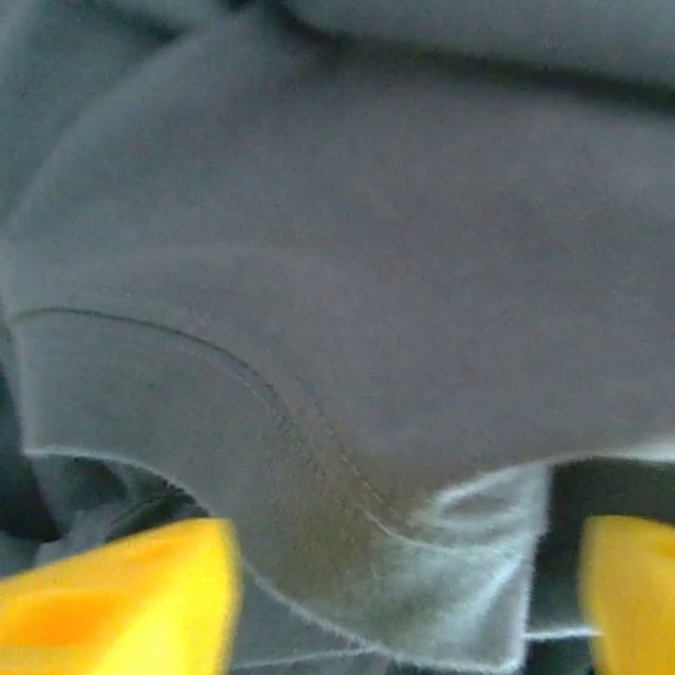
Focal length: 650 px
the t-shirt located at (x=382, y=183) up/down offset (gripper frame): up: 4 cm
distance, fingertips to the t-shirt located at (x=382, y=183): 6 cm
